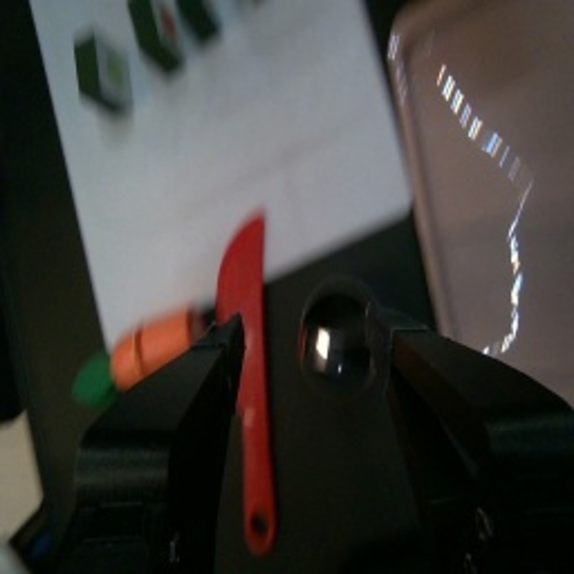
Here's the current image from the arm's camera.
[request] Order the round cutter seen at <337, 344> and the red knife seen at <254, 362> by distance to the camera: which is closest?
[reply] The round cutter.
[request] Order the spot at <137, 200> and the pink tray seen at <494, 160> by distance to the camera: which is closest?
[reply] The pink tray seen at <494, 160>.
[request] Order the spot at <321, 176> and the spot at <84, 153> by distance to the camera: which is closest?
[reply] The spot at <321, 176>.
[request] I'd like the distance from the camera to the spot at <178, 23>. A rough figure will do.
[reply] About 28 cm.
